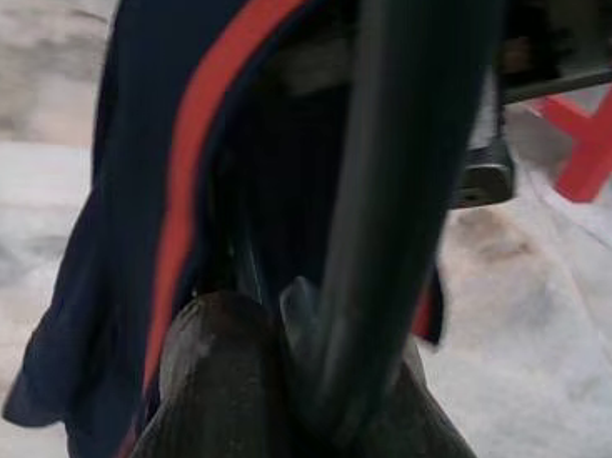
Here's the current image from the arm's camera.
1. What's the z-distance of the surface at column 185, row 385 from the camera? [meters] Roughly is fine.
0.06 m
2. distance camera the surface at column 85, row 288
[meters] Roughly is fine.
0.22 m
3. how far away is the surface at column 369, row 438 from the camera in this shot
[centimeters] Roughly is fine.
6 cm
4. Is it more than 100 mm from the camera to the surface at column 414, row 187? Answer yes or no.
no
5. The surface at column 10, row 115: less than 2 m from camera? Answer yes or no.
yes
